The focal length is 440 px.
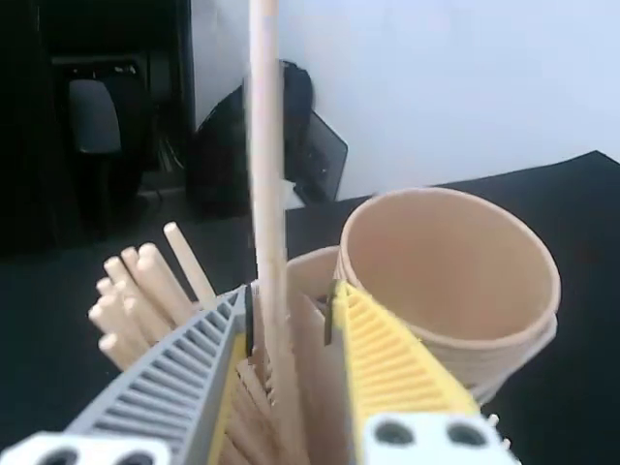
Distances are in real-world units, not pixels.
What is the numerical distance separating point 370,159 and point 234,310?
0.97 m

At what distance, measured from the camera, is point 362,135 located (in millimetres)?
1051

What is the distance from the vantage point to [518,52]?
0.68 metres

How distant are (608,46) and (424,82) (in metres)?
0.33

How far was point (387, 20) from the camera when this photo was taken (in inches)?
35.28

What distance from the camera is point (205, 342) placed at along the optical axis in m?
0.10

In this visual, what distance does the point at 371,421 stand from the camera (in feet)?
0.25

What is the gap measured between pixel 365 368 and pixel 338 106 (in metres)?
1.07

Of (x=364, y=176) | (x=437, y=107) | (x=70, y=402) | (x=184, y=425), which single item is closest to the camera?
(x=184, y=425)

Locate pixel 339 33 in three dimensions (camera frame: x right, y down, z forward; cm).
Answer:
(9.5, -44.9, 102.9)

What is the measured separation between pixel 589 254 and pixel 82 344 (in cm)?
47.9

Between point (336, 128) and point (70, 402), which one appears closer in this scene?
point (70, 402)

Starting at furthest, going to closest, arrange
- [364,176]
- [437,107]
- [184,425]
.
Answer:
[364,176] → [437,107] → [184,425]

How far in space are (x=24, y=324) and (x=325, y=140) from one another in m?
0.95

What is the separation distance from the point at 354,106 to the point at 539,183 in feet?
1.93

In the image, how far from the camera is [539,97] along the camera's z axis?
0.66 meters

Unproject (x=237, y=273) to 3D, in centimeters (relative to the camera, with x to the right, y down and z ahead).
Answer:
(-5.5, 4.3, 39.9)

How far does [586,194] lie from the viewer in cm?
53.5

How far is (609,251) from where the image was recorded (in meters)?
0.46

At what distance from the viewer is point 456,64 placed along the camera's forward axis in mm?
777

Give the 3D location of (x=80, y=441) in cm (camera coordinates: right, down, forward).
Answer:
(-3.4, 3.4, 6.9)

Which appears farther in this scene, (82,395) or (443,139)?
(443,139)
